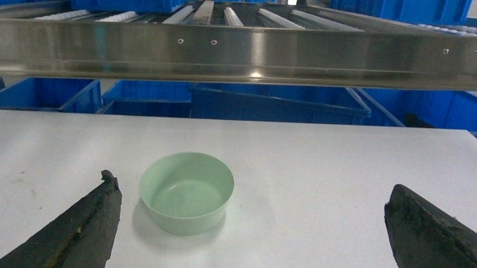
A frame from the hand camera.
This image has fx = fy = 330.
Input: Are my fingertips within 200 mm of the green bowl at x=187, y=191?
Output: no
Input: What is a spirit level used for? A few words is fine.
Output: Checking if surfaces are level
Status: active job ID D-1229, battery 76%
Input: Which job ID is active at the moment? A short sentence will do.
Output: The active job ID is D-1229.
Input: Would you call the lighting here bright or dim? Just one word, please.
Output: Bright
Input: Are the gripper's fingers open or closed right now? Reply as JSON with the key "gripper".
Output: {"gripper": "open"}
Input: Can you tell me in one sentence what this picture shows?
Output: A rounded green item sits on a white surface between two dark gripper fingers, with a long metallic bar and blue shapes behind it.
